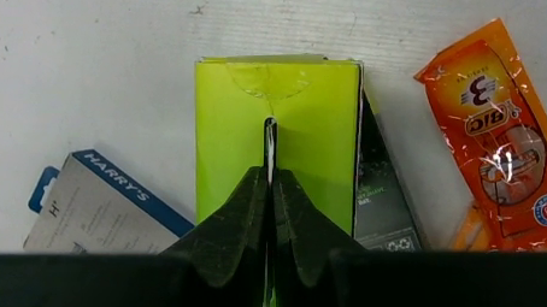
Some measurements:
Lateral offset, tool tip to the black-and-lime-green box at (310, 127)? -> I'd say 0.015 meters to the right.
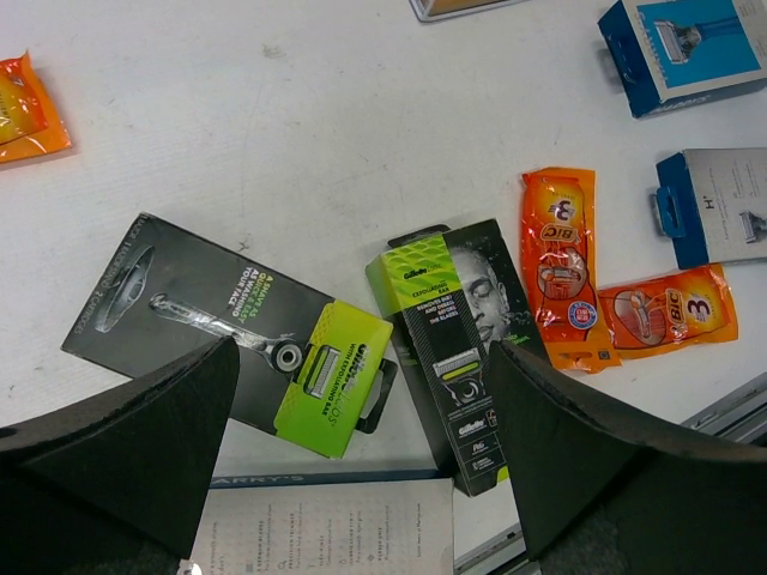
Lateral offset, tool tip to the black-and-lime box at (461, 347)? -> I'd say 0.061 meters to the right.
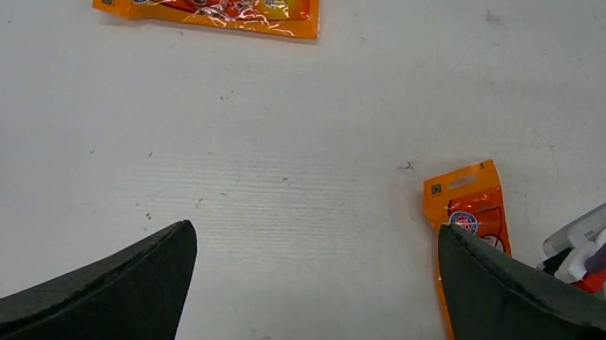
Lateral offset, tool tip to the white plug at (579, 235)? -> I'd say 0.120 meters to the right.
